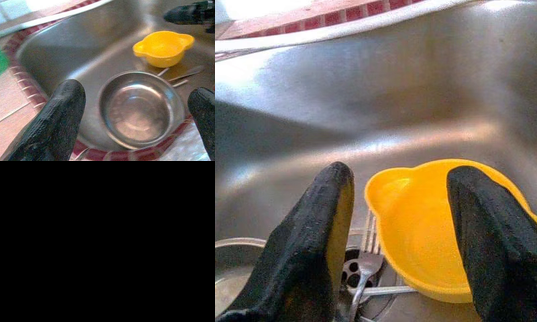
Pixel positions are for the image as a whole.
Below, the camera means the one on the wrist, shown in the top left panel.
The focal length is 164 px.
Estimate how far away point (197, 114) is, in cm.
9.2
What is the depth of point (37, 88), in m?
0.208
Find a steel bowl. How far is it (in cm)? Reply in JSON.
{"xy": [138, 108], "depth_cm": 35.2}
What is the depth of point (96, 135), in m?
0.313
